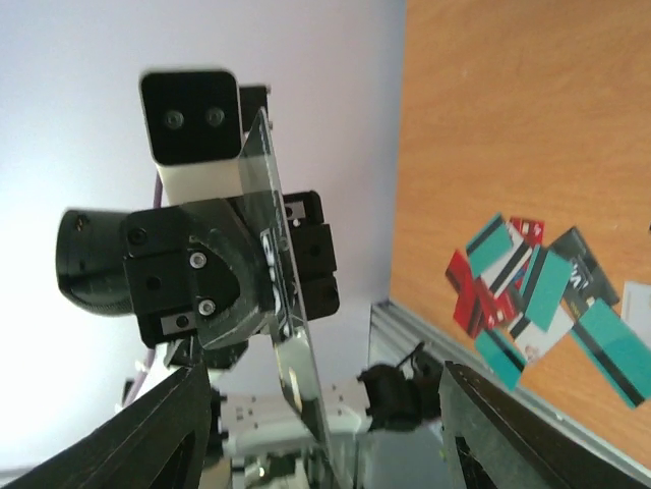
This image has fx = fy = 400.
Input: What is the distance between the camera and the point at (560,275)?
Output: That's 0.420 metres.
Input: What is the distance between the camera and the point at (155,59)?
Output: That's 0.695 metres.
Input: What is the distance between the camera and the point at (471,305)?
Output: That's 0.563 metres.
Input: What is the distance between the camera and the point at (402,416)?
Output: That's 0.537 metres.
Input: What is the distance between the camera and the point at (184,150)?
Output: That's 0.186 metres.
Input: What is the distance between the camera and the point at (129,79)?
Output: That's 0.687 metres.
